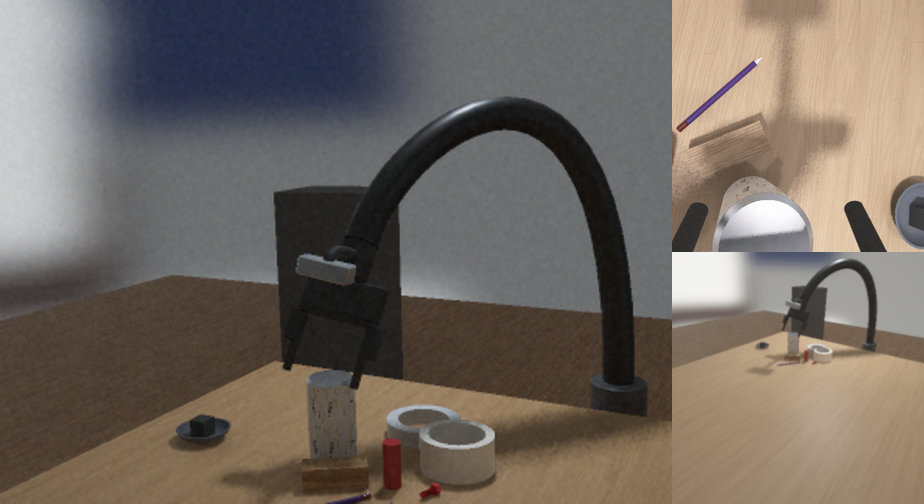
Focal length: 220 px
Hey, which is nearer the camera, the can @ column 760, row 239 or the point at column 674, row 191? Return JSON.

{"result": "can @ column 760, row 239"}

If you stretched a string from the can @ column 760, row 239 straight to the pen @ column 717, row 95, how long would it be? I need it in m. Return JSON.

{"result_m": 0.171}

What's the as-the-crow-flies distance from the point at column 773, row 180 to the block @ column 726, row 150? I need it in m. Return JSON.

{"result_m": 0.071}

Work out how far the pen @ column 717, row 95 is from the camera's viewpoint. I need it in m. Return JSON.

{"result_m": 0.250}

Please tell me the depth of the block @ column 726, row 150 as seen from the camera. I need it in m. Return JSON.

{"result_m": 0.225}

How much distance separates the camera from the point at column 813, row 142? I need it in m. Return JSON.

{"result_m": 0.283}

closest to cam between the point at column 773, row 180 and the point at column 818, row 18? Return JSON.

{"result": "point at column 773, row 180"}

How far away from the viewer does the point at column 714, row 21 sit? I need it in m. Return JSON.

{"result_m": 0.267}

